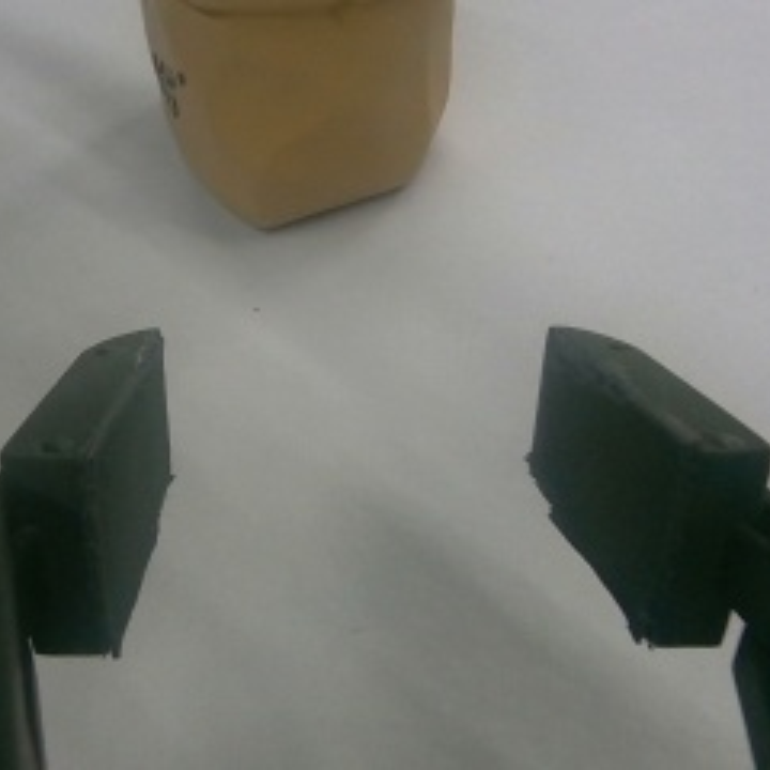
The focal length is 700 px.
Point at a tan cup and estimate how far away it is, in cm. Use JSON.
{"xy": [303, 81], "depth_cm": 14.4}
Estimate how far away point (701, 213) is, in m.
0.178
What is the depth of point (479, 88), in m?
0.210
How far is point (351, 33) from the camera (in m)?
0.138
